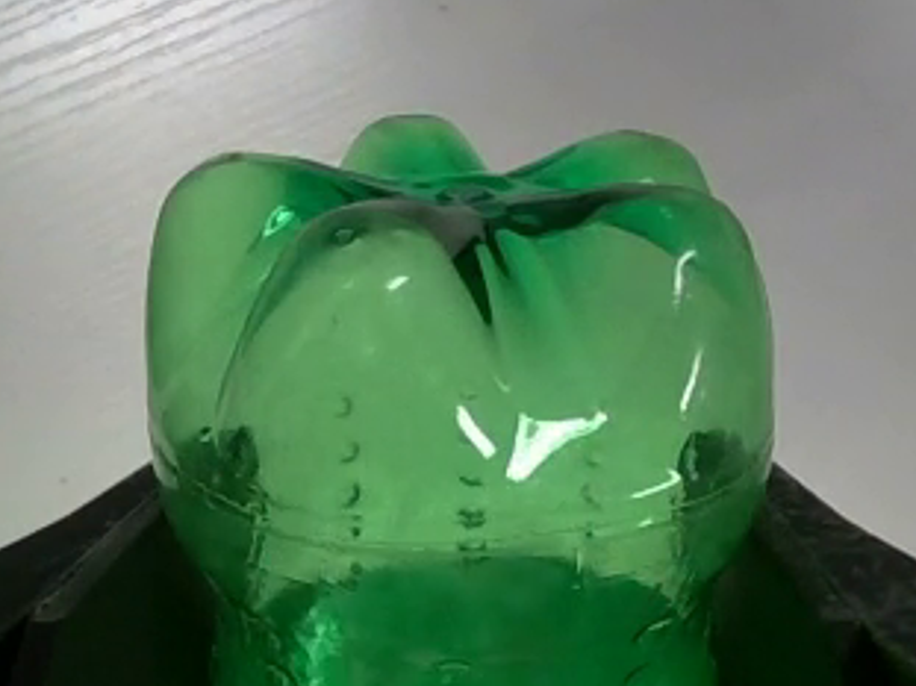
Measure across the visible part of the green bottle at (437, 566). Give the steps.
Physical size ≈ 5.3 cm
Endpoints: (195, 566), (728, 566)
Size in pixels = 728 - 195 = 533 px
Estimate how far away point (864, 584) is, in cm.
9.3
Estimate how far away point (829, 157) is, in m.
0.390
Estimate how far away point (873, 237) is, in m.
0.397
